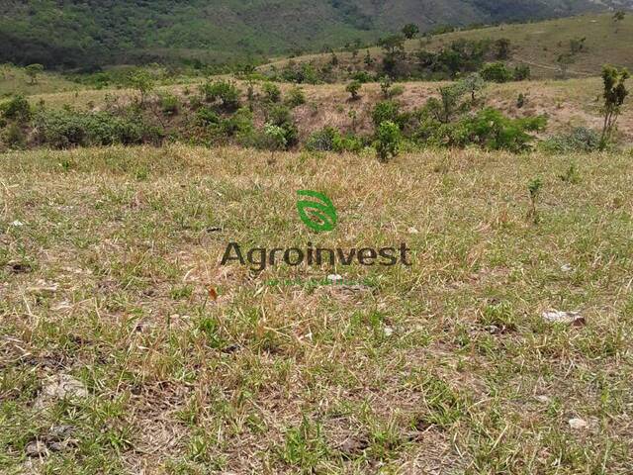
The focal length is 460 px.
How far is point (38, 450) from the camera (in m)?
2.15
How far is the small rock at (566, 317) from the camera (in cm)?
328.7
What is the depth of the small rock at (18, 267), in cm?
373.4
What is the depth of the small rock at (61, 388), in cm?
249.6
